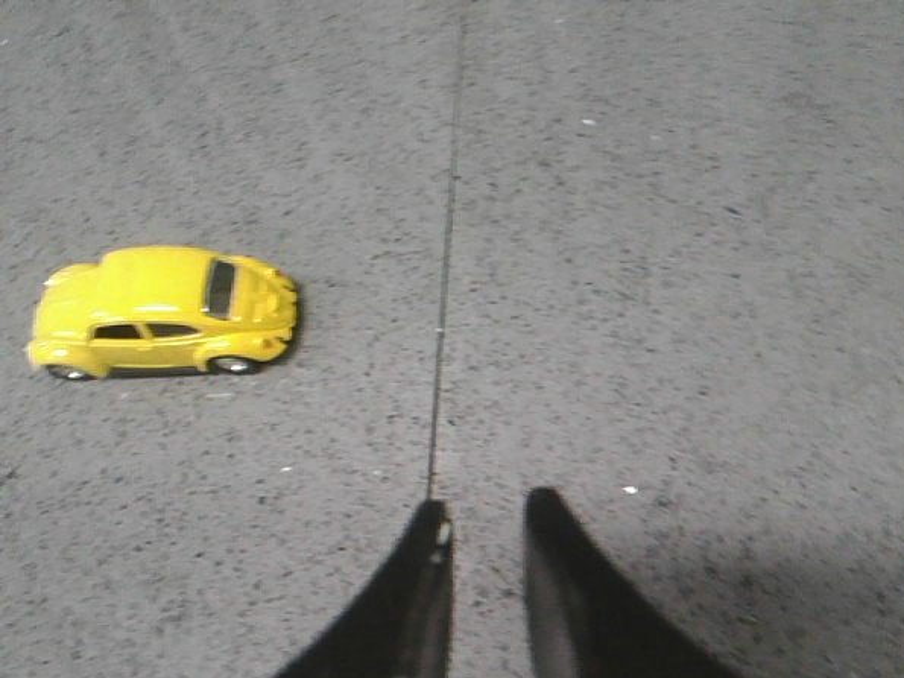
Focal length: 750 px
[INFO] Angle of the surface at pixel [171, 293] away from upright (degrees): 81 degrees
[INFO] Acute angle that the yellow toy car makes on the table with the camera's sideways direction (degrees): 3 degrees
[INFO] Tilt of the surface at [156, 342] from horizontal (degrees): 72 degrees
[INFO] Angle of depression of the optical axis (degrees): 60 degrees
